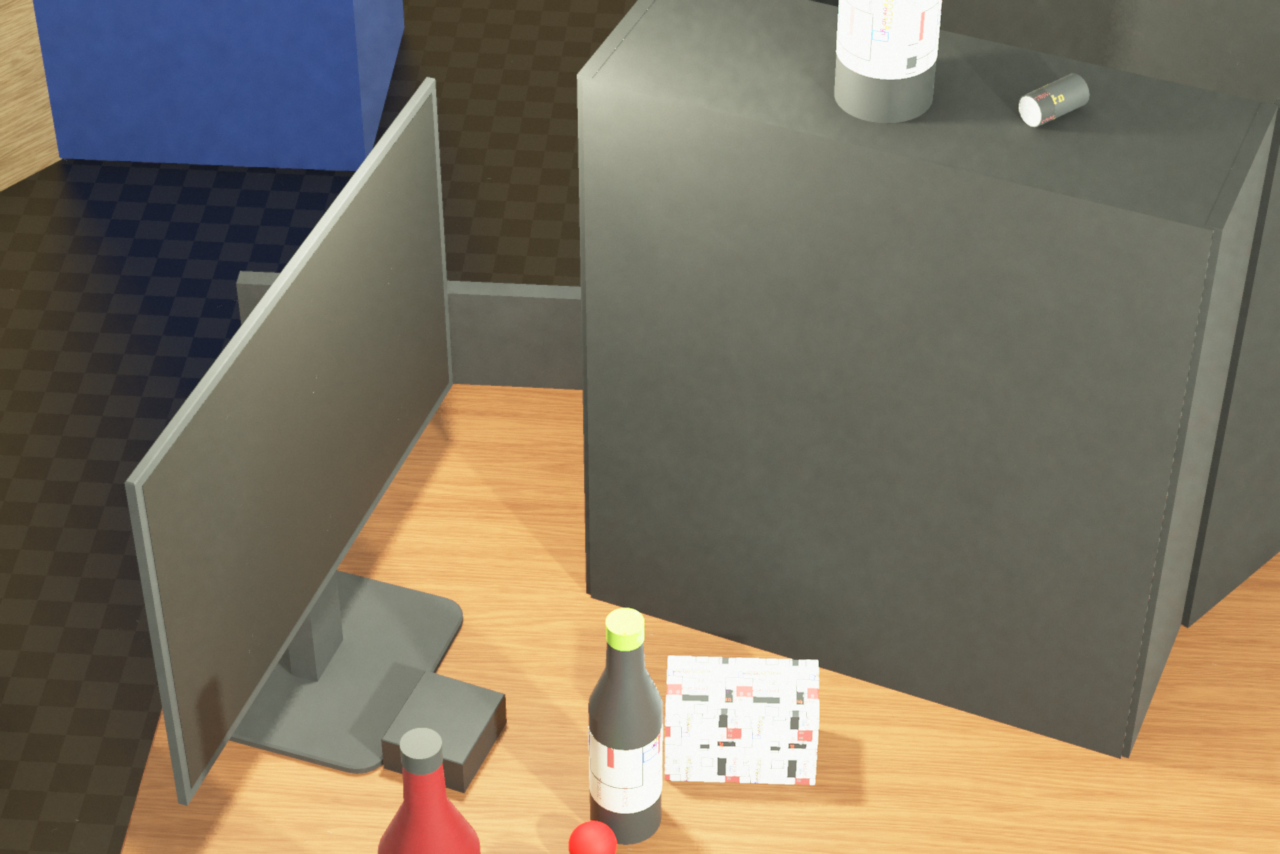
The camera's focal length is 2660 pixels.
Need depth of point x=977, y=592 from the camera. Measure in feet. approx. 7ft
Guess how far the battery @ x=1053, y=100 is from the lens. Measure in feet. approx. 7ft
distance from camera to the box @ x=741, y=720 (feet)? approx. 7ft
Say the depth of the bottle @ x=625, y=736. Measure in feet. approx. 7ft
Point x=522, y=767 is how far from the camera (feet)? approx. 7ft
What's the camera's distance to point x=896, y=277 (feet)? approx. 7ft
